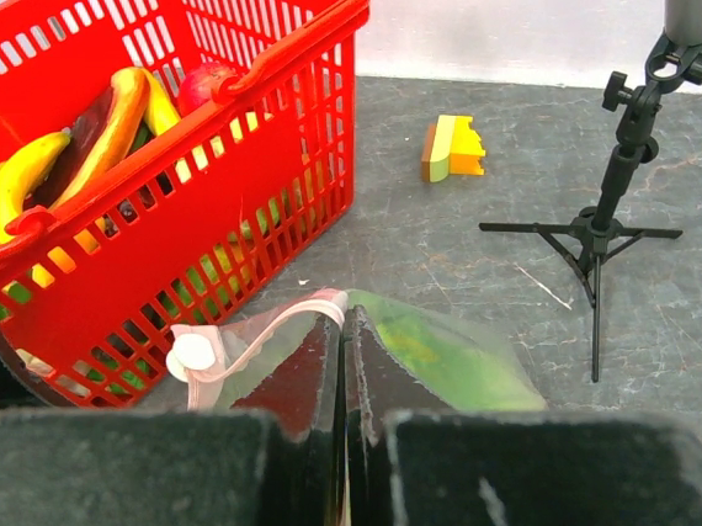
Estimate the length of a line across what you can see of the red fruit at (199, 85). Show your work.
Physical span ≈ 6.7 cm
Endpoints: (177, 107), (223, 64)
Span in pixels = √((223 - 177)² + (107 - 64)²) = 63 px
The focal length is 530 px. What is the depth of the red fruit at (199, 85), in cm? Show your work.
Distance from the camera = focal length · physical span / span in pixels = 530 · 6.7 / 63 = 56.4 cm
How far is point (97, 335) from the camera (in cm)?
38.0
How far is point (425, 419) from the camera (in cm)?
3.4
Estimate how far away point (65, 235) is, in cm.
30.5
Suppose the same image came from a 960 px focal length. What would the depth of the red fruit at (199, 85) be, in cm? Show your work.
Distance from the camera = focal length · physical span / span in pixels = 960 · 6.7 / 63 = 102.1 cm
